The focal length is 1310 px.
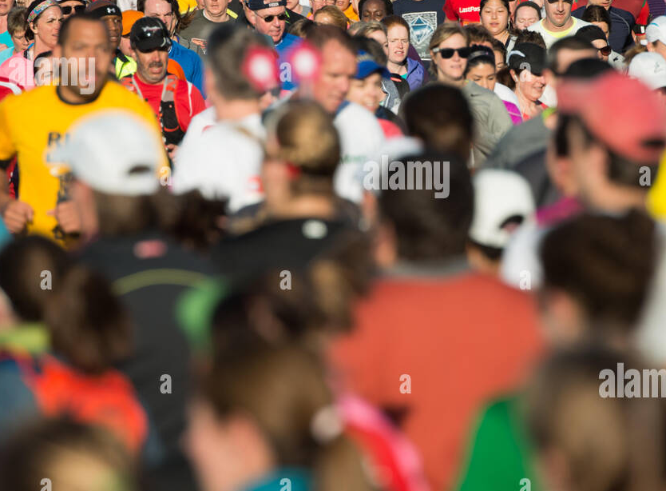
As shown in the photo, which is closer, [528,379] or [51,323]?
[528,379]

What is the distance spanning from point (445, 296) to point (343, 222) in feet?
3.07

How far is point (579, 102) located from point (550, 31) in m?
5.77

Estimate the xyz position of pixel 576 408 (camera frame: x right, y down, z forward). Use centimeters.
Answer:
(40, 27, 215)

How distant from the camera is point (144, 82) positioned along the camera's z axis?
26.6 ft

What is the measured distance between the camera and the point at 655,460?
7.16 feet

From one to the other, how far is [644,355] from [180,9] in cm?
861

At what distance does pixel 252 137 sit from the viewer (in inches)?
196

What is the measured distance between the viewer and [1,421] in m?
3.27

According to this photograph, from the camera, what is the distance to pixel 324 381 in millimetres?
2461

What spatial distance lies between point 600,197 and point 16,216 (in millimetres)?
2737

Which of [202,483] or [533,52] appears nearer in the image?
[202,483]

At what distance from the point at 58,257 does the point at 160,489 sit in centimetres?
92

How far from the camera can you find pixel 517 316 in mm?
3209

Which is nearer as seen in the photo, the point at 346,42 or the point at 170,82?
the point at 346,42

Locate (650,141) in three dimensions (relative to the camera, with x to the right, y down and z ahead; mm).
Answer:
(908, -296, 3701)

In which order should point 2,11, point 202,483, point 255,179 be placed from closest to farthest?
point 202,483, point 255,179, point 2,11

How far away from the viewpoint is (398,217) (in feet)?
10.9

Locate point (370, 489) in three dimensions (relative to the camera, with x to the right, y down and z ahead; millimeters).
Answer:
(67, 429, 2325)

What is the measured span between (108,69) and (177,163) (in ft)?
3.54

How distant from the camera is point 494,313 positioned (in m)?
3.20

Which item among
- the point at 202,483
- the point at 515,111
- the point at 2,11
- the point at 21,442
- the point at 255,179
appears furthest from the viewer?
the point at 2,11

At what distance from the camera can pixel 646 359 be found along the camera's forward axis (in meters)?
2.47
